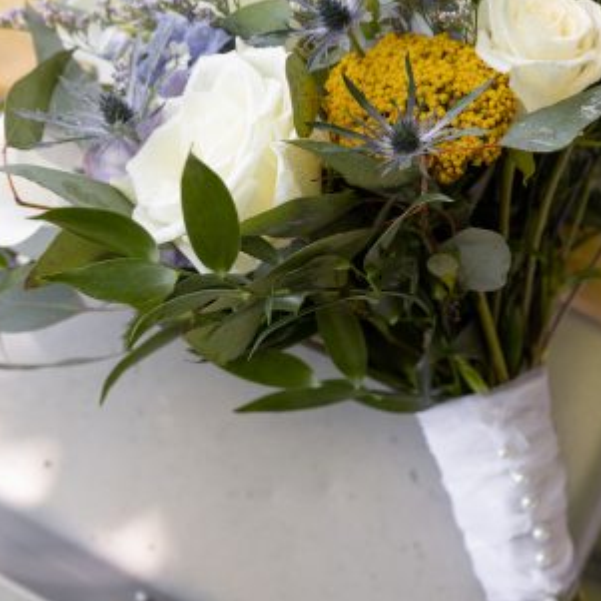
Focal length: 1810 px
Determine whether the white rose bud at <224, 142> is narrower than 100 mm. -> yes
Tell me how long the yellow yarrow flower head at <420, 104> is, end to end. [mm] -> 75
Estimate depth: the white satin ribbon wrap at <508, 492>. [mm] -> 887
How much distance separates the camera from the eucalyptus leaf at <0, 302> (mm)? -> 862
